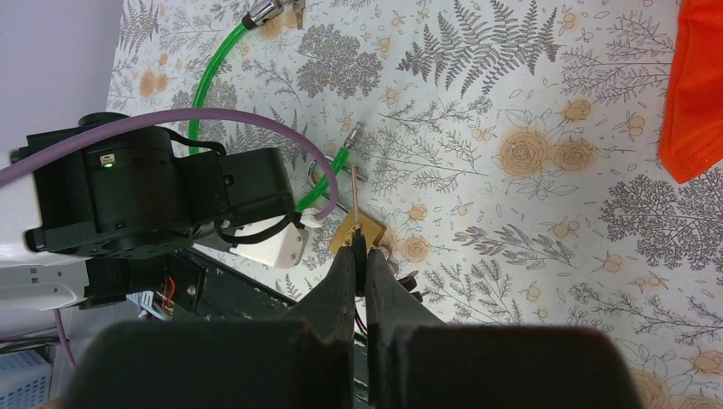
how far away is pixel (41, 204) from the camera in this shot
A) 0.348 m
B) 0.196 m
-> B)
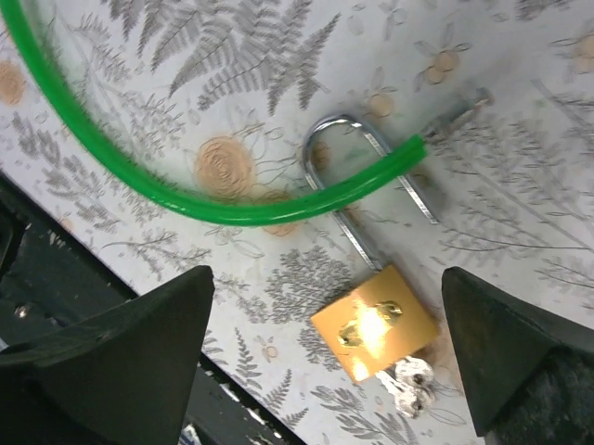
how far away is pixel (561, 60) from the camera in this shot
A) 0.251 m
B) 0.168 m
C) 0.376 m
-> B)
